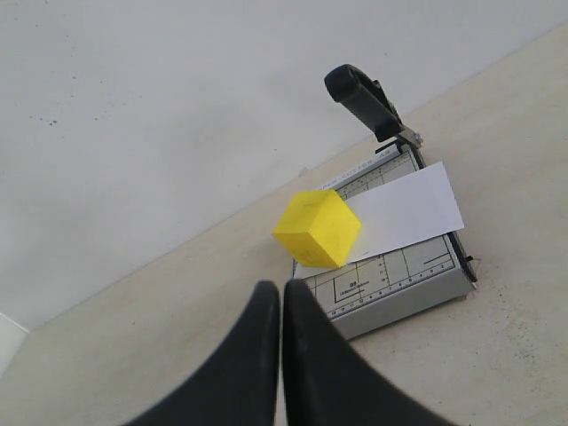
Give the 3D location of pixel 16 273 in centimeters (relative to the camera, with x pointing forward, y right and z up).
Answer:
(92.7, -55.8, -16.6)

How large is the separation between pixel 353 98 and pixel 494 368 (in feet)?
0.758

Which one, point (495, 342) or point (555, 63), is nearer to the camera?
point (495, 342)

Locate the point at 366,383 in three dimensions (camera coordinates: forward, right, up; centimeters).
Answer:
(7.1, 1.3, -3.0)

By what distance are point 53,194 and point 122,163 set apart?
0.518 feet

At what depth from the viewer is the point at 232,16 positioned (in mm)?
603

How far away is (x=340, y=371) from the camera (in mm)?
75

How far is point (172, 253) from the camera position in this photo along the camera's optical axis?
0.867m

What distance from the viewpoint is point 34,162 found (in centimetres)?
76.1

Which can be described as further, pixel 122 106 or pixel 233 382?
pixel 122 106

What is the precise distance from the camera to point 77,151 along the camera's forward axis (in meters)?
0.744

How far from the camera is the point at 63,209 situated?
0.819 meters

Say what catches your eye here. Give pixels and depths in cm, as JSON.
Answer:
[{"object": "cube", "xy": [318, 229], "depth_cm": 44.1}]

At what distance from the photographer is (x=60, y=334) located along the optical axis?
0.939 meters

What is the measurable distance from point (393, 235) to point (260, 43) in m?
0.344

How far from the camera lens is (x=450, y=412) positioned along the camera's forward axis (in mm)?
331

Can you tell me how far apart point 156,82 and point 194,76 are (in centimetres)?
6.0

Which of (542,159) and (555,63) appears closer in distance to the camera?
(542,159)
